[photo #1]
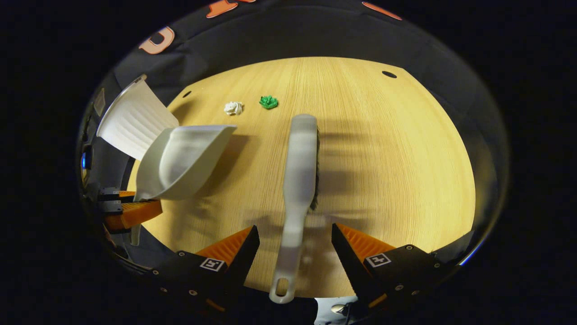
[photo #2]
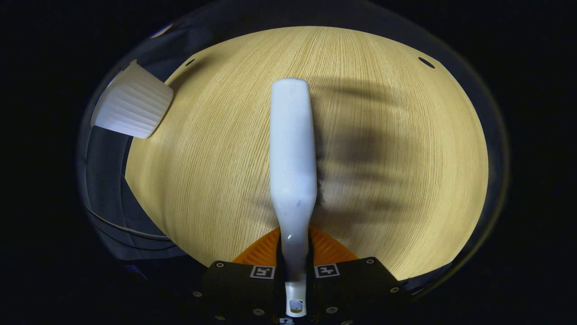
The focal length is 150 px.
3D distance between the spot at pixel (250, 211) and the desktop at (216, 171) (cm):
8
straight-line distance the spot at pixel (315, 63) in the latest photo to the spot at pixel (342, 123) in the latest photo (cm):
14
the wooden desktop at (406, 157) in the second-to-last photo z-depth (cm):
19
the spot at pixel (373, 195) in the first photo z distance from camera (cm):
18
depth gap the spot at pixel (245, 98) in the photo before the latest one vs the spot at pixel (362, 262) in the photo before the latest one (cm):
26
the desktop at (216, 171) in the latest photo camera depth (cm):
18
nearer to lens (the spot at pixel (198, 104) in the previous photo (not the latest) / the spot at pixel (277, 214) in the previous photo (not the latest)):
spot at pixel (277, 214) in the previous photo (not the latest)
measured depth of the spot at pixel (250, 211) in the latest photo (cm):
16
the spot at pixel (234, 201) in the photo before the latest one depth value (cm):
21
